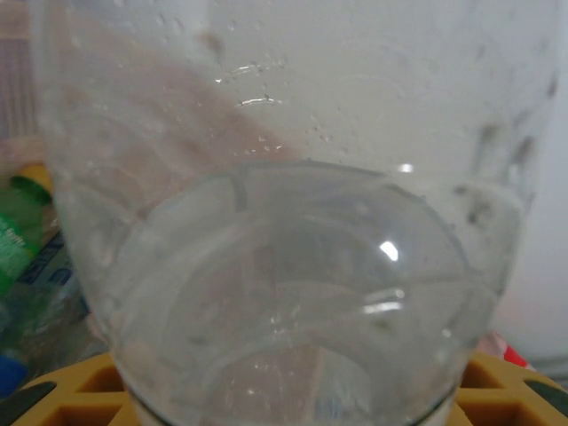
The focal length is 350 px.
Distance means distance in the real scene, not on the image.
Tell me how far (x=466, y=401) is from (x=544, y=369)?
1.067 meters

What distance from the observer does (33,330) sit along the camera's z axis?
0.798 feet

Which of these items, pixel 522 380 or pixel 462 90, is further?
pixel 462 90

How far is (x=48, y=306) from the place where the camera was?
0.249 metres

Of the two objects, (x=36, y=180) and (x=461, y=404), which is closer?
(x=461, y=404)

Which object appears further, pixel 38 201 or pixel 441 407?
pixel 38 201

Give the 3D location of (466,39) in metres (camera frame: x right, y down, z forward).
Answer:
(0.147, -0.137, 0.273)

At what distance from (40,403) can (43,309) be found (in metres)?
0.232

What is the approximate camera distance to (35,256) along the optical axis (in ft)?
0.882

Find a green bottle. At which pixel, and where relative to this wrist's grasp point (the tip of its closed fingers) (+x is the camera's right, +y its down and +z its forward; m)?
(16,244), offset (-0.186, -0.013, 0.148)

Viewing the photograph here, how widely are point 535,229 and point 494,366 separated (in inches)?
25.15

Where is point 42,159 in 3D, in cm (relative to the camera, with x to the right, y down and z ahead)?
(-19.4, -4.4, 28.2)

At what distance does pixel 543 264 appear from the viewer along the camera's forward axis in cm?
63.0

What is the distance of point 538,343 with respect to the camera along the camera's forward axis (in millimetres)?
825

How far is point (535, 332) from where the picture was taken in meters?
0.794

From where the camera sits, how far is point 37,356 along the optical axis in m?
0.244

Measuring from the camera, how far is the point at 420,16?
0.264 m
